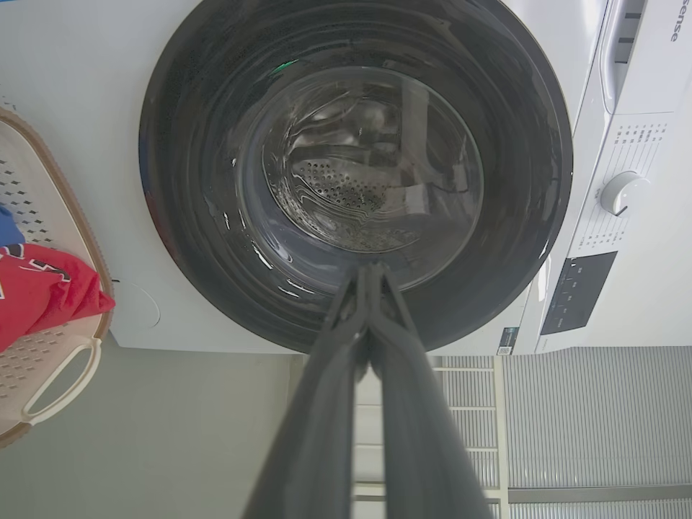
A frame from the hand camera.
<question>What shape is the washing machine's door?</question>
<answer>The washing machine's door is round.</answer>
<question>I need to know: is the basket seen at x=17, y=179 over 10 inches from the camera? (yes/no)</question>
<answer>Yes</answer>
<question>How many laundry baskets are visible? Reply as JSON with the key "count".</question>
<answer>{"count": 1}</answer>
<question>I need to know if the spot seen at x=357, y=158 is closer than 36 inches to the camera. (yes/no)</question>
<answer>Yes</answer>
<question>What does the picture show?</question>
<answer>A gripper points at the round, dark-rimmed door of a white washing machine, with a basket of red and blue clothes beside it.</answer>
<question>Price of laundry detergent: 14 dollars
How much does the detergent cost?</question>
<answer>The detergent costs 14 dollars.</answer>
